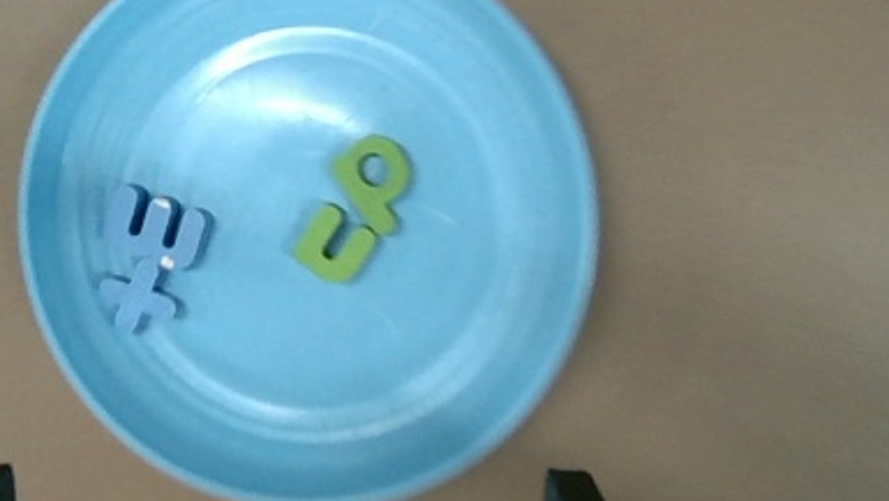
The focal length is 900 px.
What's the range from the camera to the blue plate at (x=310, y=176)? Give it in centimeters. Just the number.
32.6
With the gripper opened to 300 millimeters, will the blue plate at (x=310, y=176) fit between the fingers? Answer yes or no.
Yes.
